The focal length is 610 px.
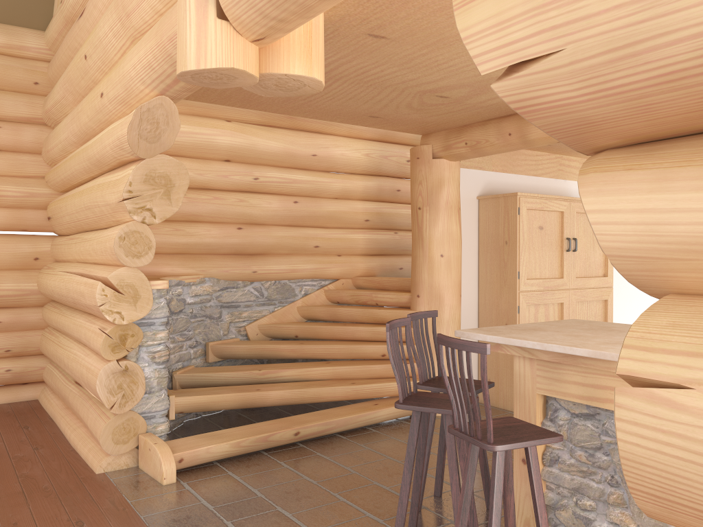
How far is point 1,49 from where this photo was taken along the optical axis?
6992mm

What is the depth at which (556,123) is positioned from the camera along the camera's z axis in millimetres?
1337

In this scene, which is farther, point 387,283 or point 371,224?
point 371,224

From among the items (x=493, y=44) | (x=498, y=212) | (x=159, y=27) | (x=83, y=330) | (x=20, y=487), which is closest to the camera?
(x=493, y=44)

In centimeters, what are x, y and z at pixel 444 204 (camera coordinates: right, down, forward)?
(100, -63, 654)

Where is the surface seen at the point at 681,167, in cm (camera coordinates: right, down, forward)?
(64, -18, 117)

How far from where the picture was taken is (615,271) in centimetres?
871

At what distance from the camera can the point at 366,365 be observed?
6386mm

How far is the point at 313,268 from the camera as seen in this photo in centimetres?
725

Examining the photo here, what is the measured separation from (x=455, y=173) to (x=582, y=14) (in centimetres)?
547

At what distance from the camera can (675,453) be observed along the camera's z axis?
3.44ft

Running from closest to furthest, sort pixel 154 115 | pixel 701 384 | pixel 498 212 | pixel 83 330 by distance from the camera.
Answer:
1. pixel 701 384
2. pixel 154 115
3. pixel 83 330
4. pixel 498 212

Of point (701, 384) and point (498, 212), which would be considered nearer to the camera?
point (701, 384)

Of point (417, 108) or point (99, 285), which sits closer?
point (99, 285)

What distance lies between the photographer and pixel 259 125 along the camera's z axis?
695 cm

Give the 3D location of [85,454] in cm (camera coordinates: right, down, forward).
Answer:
(-222, 160, 508)

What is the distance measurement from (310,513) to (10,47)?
6.28 metres

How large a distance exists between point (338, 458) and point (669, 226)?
440 centimetres

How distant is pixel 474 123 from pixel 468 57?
6.71ft

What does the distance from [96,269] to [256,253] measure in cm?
206

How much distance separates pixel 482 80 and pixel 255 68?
2.21 metres

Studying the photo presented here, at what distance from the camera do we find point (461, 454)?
365cm

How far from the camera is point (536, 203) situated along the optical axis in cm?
678
